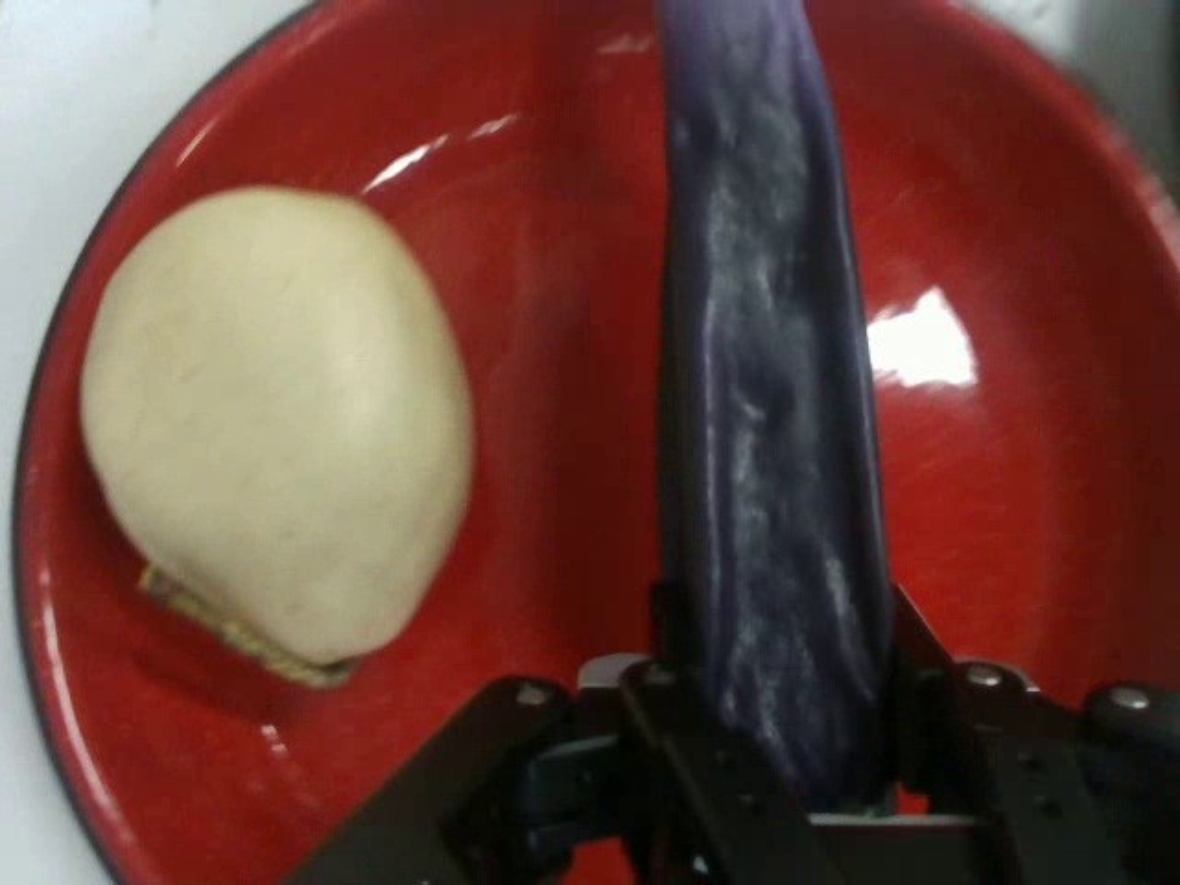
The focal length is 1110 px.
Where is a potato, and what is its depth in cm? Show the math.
Position in the image: (277, 424)
Endpoints: (192, 205), (374, 649)
Size in the image = √((374 - 192)² + (649 - 205)²) = 480 px
Physical size ≈ 8.6 cm
Depth = focal length × physical size / size in the image = 1110 × 8.6 / 480 = 19.9 cm
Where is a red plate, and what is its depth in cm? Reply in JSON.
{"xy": [535, 203], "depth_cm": 25.4}
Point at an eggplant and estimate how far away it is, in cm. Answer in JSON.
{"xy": [775, 424], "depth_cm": 16.0}
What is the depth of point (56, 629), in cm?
22.1
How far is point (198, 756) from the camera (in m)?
0.23
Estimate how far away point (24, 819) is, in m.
0.24
